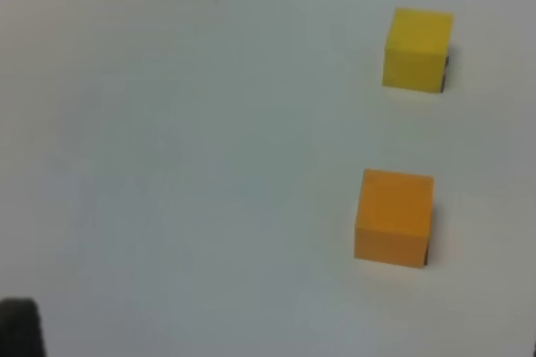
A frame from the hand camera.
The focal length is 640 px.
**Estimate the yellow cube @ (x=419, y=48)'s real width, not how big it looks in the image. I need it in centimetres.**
4.0 centimetres

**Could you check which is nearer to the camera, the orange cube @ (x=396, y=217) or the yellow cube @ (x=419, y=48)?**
the orange cube

